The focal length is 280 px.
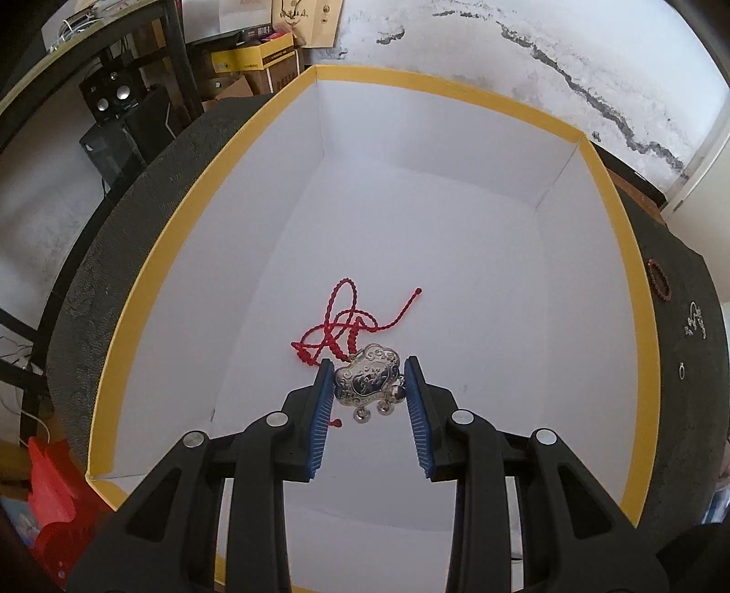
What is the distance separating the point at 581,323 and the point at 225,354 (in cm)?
25.0

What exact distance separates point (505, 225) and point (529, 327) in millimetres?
100

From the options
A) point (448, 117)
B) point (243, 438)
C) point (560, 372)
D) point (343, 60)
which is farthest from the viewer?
point (343, 60)

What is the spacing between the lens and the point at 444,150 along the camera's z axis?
22.7 centimetres

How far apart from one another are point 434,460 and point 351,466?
11.1 centimetres

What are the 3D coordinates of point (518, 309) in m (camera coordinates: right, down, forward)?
(0.123, 0.011, 0.201)

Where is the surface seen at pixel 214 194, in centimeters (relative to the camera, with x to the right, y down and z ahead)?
(-7.8, -5.3, 12.3)

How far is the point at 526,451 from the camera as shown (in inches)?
2.54

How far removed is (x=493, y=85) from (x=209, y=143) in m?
1.43

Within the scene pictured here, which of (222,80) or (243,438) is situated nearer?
(243,438)

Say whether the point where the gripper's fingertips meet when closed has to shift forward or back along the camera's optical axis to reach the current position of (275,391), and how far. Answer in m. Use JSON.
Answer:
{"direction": "forward", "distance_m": 0.041}

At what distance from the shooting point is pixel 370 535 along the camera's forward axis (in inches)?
5.22

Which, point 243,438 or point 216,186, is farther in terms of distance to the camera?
point 216,186

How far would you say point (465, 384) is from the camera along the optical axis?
0.18 metres

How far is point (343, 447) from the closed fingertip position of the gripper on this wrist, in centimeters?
6.8

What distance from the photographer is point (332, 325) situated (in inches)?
7.54

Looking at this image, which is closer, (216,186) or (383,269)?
(216,186)

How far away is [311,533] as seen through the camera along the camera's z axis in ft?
0.43

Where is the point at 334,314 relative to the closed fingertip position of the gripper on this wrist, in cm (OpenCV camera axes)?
(-2.2, -2.2, 6.5)

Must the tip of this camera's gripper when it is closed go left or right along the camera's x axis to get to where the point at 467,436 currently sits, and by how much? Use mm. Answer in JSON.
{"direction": "right", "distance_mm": 29}

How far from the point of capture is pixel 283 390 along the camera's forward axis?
0.563 feet

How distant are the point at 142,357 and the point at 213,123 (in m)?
0.39

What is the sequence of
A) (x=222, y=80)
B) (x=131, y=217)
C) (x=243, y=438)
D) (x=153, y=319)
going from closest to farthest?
(x=243, y=438)
(x=153, y=319)
(x=131, y=217)
(x=222, y=80)

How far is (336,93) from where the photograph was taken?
0.638ft

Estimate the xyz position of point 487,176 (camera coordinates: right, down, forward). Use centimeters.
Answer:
(11.8, -11.6, 23.8)

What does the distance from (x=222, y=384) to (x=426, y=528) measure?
171 mm

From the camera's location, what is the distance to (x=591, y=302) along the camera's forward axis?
146mm
